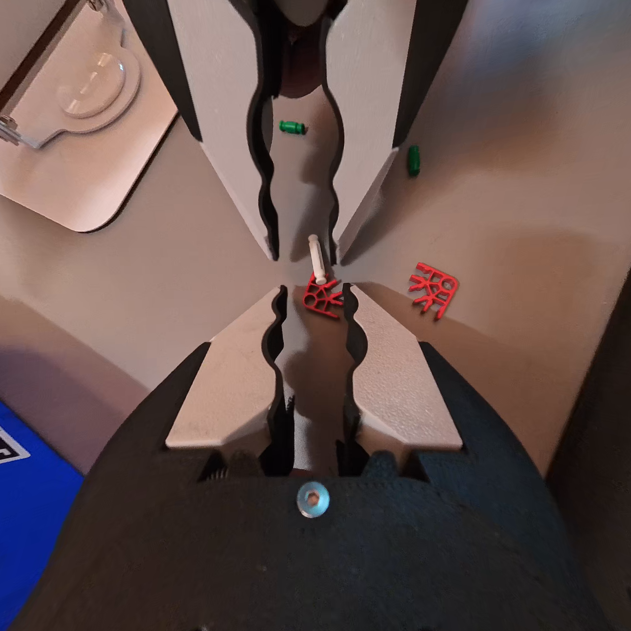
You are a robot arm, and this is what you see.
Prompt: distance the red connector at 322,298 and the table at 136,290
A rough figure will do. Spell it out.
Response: thirteen centimetres

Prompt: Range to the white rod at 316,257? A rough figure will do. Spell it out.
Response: sixteen centimetres

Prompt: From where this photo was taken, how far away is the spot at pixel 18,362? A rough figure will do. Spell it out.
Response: nineteen centimetres

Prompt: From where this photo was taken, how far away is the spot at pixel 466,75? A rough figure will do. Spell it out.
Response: seventeen centimetres

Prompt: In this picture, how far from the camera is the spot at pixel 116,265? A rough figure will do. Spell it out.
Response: nineteen centimetres

